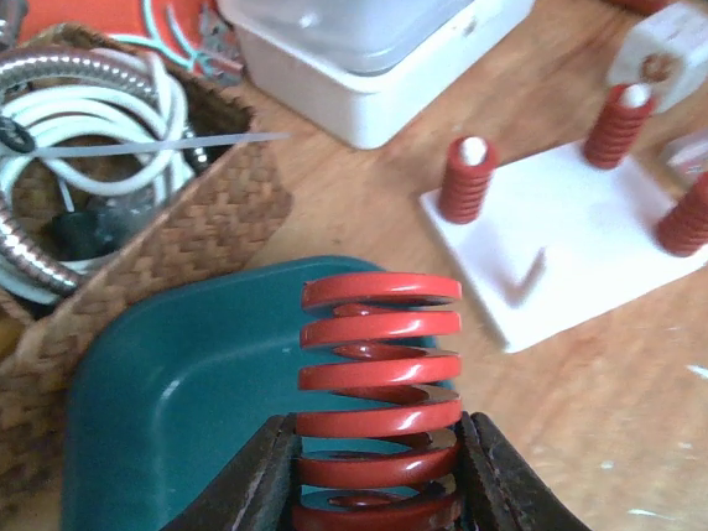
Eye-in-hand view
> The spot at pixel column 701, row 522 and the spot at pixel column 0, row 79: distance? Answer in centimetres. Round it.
39
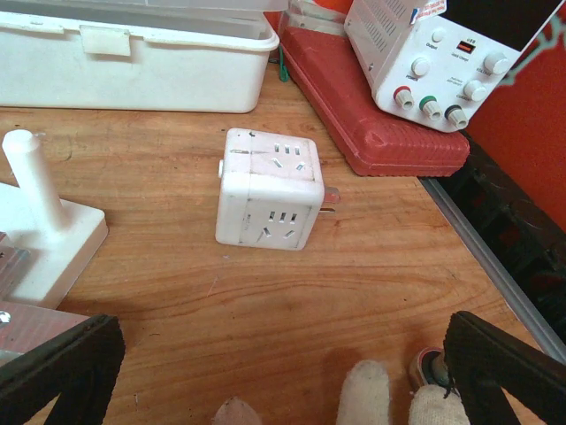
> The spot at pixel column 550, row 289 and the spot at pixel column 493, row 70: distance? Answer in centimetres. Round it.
17
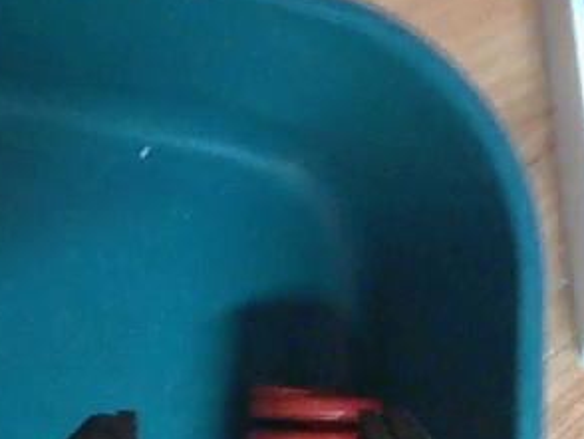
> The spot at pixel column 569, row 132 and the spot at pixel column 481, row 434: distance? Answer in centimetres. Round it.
11
